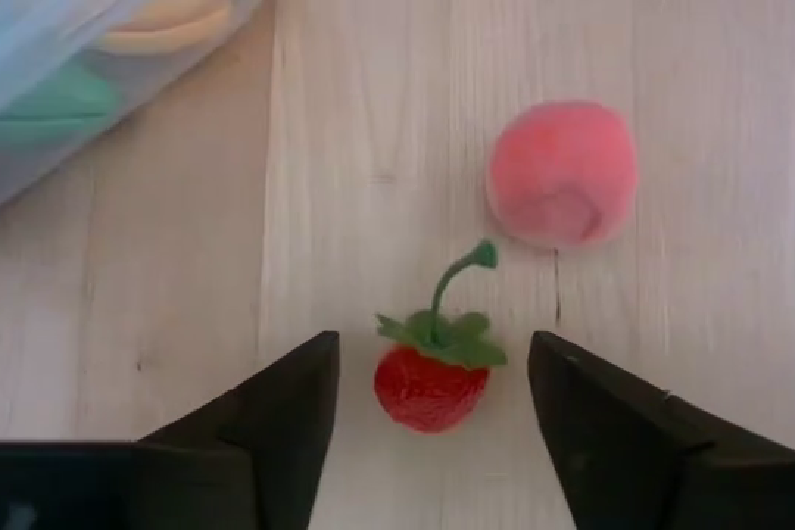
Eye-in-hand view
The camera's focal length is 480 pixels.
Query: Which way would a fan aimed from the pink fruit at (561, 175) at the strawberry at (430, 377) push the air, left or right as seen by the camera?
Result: Left
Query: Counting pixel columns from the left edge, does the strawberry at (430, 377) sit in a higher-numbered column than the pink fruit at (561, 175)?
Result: No
